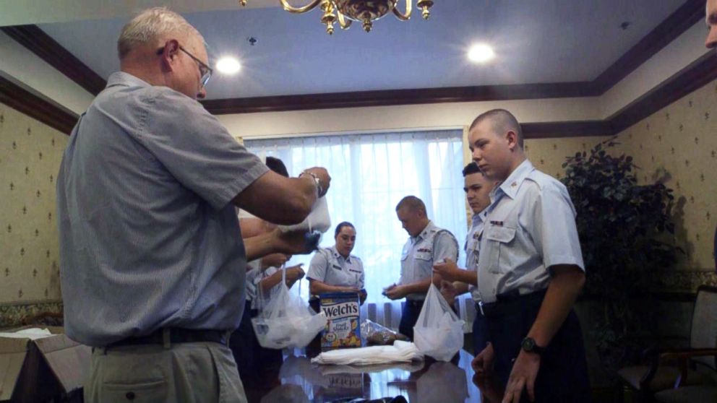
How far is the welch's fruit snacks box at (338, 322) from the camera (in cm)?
211.9
